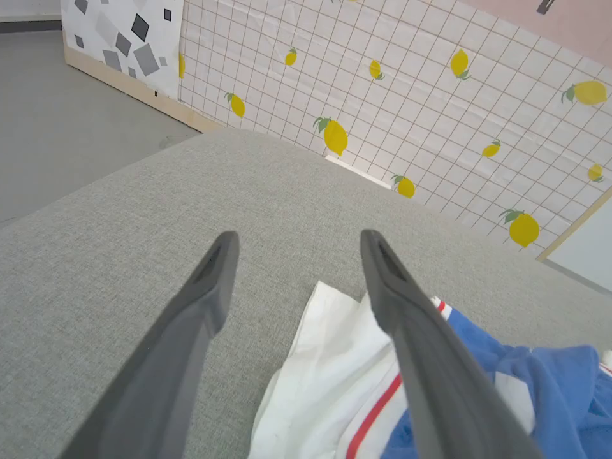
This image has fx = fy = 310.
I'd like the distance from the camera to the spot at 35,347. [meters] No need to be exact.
about 0.16 meters
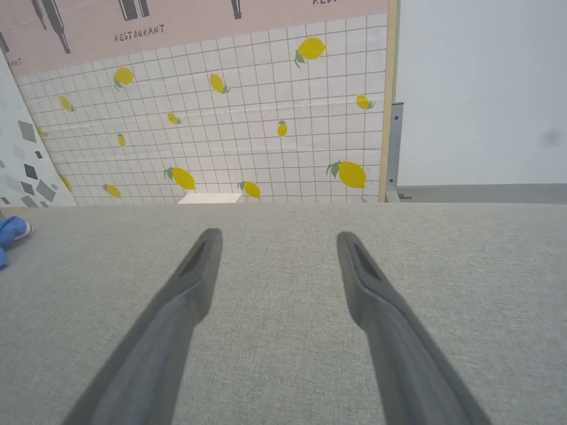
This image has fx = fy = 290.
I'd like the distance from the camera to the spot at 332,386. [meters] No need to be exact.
about 0.19 meters
